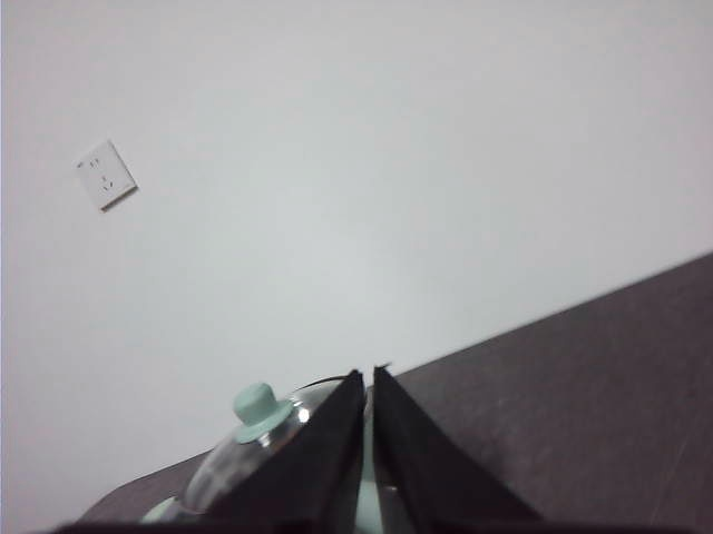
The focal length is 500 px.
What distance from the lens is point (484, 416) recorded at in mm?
564

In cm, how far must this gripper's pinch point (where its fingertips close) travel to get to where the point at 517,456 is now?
39.9

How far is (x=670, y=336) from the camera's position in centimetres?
52.5

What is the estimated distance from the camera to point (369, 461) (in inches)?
10.67

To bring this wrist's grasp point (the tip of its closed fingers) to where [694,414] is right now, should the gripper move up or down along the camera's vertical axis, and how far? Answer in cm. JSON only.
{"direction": "down", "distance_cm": 9.0}

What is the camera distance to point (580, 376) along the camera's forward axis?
53.9 cm

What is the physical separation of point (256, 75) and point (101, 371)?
1.943 feet

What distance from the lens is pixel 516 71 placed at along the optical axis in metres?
0.674

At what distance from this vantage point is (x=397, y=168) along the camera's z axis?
2.423 ft

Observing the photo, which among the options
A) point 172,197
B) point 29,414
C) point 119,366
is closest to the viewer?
point 172,197

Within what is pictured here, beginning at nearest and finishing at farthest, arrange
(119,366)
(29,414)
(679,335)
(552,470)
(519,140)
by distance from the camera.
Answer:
(552,470) → (679,335) → (519,140) → (119,366) → (29,414)

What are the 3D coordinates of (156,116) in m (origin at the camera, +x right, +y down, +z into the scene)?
(-0.334, -0.239, 0.807)

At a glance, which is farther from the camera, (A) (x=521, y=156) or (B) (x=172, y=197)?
(B) (x=172, y=197)

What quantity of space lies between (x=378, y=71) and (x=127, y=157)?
43.7 cm

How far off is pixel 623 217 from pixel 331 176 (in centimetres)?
41.2

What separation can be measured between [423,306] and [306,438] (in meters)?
0.698

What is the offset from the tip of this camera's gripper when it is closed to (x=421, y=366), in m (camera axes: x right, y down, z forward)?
(0.088, 0.132, 0.676)

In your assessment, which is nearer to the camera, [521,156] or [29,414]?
[521,156]

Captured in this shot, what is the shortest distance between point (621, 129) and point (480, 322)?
12.73 inches

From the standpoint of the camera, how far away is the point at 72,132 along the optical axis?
2.770 feet

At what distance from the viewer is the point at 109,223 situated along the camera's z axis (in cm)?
85.7

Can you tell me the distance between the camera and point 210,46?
0.767 m

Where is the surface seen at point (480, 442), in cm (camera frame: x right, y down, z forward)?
(11.9, 18.3, 51.9)

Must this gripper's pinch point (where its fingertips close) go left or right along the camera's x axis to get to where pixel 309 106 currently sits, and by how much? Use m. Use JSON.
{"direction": "left", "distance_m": 0.085}

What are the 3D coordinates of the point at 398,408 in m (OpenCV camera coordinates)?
(0.006, 0.028, 0.097)

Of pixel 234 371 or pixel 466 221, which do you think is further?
pixel 234 371

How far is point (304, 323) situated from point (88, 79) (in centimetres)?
53.0
